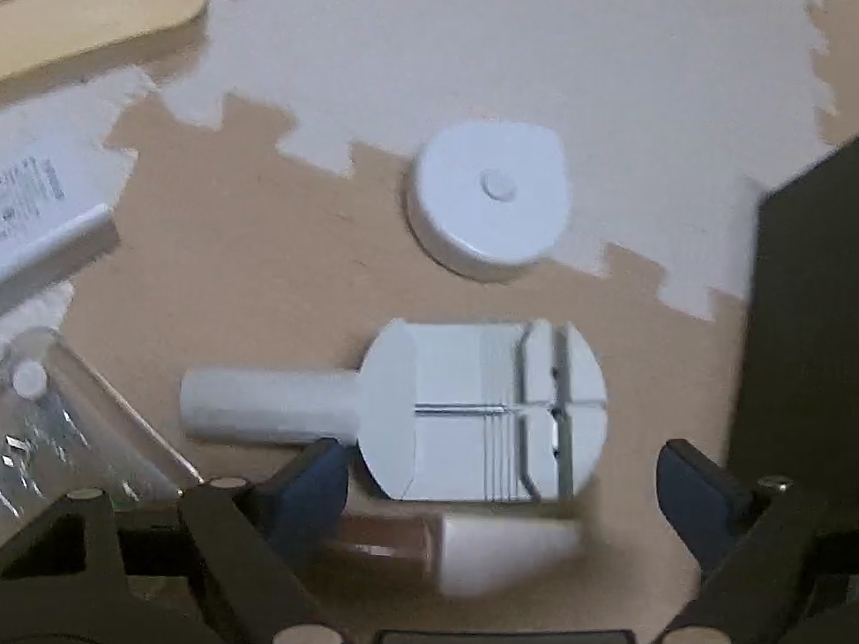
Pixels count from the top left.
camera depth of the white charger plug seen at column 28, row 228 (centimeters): 14.1
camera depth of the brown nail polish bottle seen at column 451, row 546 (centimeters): 15.2
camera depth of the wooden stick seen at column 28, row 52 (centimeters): 16.1
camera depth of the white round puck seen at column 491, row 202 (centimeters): 20.3
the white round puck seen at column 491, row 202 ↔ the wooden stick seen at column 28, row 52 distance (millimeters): 163
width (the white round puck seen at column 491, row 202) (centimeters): 5.3
